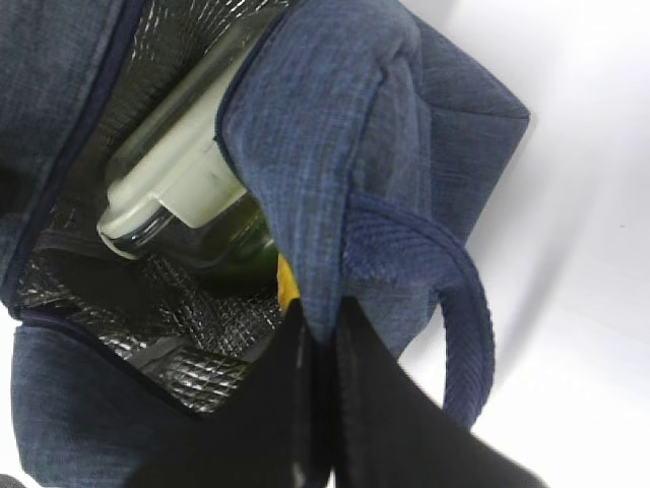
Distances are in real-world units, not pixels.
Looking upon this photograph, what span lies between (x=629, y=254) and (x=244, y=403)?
8.82 inches

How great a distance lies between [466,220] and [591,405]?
10.2 cm

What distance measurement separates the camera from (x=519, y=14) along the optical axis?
0.930ft

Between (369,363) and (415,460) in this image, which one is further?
(369,363)

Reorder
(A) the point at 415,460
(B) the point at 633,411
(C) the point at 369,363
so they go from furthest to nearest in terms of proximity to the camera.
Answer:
(B) the point at 633,411
(C) the point at 369,363
(A) the point at 415,460

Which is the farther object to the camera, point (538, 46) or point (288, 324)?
point (538, 46)

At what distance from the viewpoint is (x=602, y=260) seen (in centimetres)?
24.0

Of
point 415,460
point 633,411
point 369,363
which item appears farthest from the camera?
point 633,411

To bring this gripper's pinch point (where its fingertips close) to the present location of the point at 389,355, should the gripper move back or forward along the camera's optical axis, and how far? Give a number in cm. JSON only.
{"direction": "back", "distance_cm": 3.1}

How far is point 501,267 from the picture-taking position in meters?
0.259

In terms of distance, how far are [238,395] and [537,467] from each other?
21.1cm

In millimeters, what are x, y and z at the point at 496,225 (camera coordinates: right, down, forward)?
(89, 0, 264)

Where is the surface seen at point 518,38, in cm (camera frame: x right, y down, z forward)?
(10.7, -10.5, 28.1)

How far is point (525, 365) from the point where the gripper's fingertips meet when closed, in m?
0.163

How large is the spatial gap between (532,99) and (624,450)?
176 millimetres

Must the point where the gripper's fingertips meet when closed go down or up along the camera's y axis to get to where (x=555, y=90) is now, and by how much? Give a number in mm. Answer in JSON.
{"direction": "up", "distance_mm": 97}

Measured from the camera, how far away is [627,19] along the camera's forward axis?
0.259 meters

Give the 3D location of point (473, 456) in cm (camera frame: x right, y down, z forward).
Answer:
(1.8, 2.8, 6.1)

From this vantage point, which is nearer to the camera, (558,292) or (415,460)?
(415,460)

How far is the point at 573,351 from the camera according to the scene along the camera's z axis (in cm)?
23.8

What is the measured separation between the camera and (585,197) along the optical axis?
249 mm

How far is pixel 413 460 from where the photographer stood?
0.060 meters

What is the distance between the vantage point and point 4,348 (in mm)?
367

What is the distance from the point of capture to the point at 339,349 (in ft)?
0.303

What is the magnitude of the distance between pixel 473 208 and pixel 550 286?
2.08 inches

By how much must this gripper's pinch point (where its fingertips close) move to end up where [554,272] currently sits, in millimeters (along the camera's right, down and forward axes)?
(113, -2, 127)
